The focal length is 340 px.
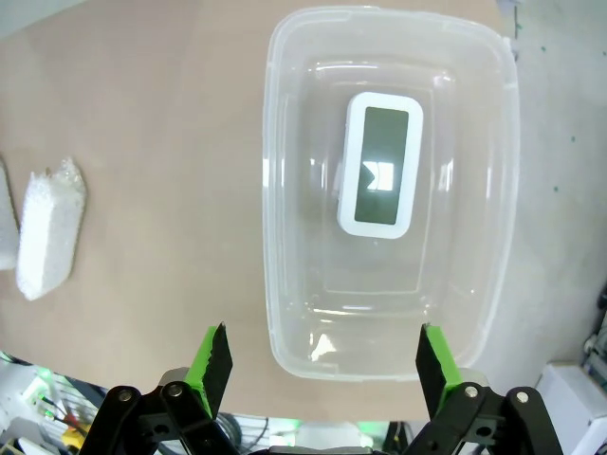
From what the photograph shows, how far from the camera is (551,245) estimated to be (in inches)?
46.85

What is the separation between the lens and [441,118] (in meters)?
0.34

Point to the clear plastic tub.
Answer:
(285,237)

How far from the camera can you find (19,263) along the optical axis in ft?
1.10

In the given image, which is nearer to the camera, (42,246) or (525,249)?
(42,246)

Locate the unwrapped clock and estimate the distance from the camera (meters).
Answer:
[380,176], 0.310 meters

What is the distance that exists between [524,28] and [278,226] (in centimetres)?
136.1

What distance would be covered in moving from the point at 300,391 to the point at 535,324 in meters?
1.39

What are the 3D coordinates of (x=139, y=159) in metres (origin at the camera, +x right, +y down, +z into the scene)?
(-0.194, -0.090, 0.370)

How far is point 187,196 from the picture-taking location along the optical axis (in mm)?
378

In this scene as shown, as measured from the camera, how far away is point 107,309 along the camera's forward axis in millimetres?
429

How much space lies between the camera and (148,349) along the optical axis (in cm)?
44.0

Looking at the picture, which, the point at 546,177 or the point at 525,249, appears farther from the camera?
the point at 525,249

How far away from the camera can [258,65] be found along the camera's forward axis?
1.101ft

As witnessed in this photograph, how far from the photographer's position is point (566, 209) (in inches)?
44.92

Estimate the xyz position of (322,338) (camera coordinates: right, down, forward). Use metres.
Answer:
(0.025, 0.129, 0.413)

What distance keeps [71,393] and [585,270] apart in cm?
201.0

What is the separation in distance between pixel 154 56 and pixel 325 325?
38.5cm

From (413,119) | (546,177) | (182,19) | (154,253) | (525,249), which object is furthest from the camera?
(525,249)
